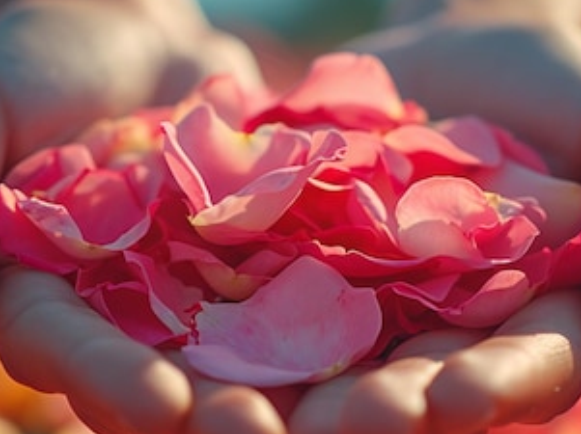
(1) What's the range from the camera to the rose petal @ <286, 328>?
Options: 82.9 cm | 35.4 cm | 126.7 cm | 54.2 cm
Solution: 54.2 cm
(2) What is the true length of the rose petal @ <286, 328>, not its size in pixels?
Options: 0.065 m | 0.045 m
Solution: 0.045 m
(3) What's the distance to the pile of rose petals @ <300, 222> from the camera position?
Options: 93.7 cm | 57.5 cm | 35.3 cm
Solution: 57.5 cm
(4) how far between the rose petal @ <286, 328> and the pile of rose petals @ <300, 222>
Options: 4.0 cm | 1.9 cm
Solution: 4.0 cm
